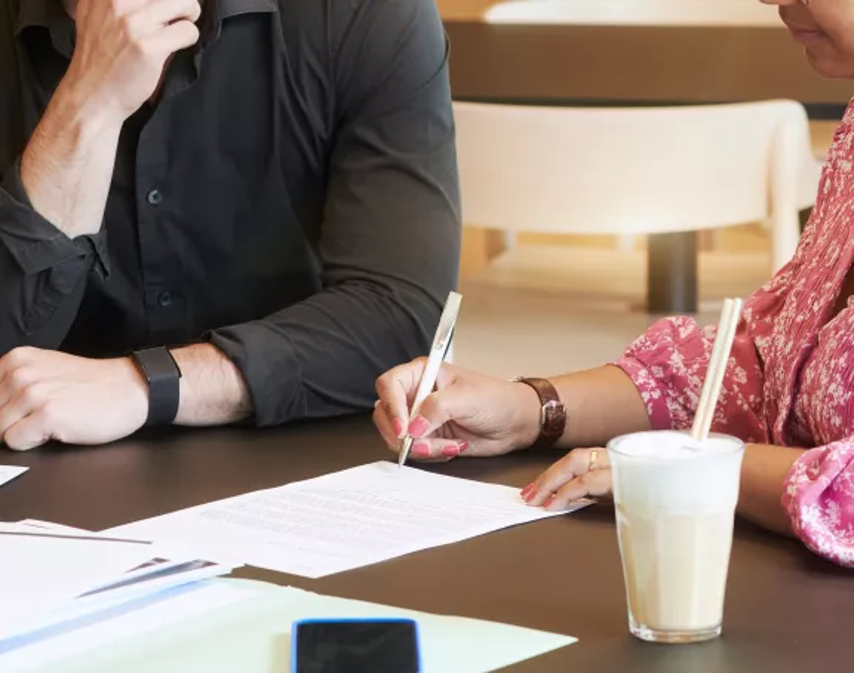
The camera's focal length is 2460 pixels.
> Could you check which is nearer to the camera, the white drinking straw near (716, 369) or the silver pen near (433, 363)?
white drinking straw
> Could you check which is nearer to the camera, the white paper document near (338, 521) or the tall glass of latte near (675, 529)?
tall glass of latte
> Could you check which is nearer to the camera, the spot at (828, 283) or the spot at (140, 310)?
spot at (828, 283)
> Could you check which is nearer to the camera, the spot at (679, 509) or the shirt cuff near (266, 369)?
spot at (679, 509)
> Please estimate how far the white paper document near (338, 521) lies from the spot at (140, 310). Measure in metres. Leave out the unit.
0.68
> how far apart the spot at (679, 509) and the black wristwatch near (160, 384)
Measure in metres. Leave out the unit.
0.64
